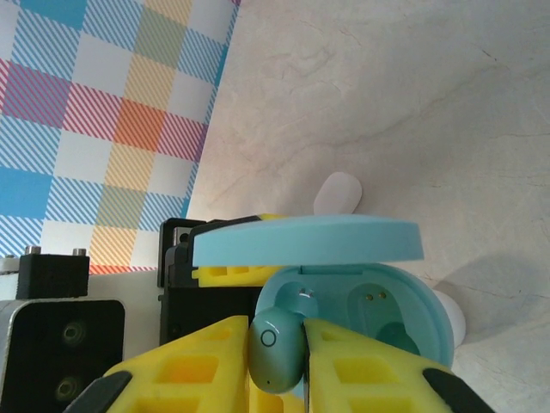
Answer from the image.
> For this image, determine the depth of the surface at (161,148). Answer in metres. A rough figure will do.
0.72 m.
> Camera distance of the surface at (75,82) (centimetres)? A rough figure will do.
60 cm.
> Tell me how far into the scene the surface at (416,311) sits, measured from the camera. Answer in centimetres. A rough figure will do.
8 cm.
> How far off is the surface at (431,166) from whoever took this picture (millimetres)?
302 mm.
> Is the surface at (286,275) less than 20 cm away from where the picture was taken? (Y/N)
Y.
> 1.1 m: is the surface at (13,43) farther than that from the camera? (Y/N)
N.
